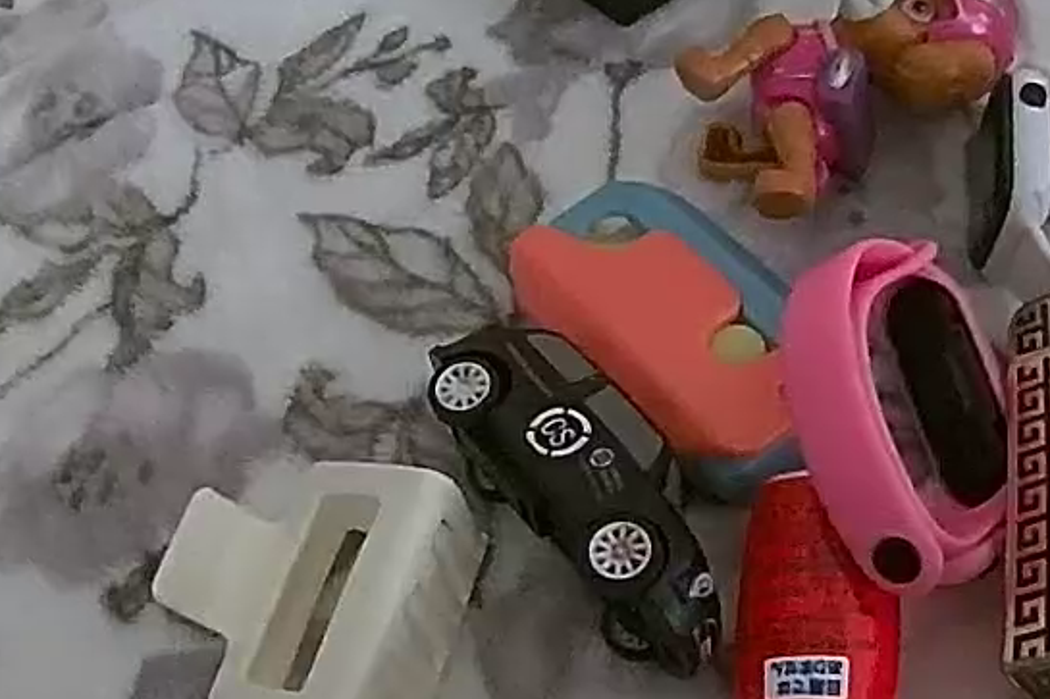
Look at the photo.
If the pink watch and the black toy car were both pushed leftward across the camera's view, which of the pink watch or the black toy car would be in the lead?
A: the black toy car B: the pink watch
A
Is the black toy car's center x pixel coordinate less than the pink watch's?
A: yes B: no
A
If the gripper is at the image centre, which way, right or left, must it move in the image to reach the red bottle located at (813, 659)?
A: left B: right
B
